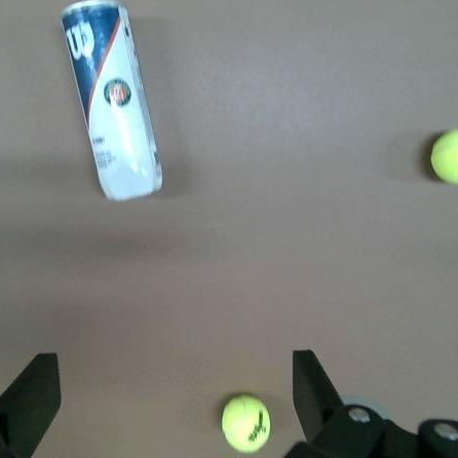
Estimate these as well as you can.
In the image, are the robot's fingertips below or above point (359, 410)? above
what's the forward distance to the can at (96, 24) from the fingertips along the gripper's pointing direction 27.2 centimetres
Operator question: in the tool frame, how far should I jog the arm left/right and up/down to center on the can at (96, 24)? 9.7 centimetres to the left and 22.5 centimetres up
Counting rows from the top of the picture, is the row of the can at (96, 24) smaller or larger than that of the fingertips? smaller
